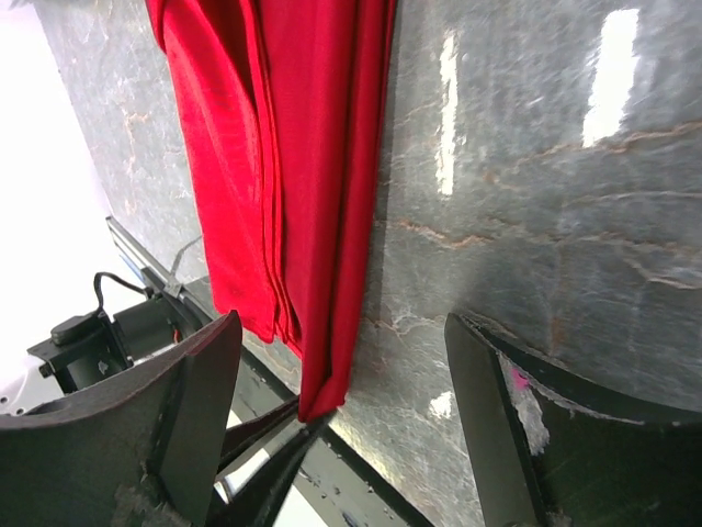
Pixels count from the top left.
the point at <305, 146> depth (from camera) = 175 mm
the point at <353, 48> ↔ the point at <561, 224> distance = 81 mm
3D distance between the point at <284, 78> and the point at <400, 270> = 89 mm
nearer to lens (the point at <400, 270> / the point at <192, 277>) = the point at <400, 270>
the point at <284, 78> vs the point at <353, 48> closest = the point at <353, 48>
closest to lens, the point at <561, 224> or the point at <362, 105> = the point at <561, 224>
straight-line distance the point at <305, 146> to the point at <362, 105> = 43 mm
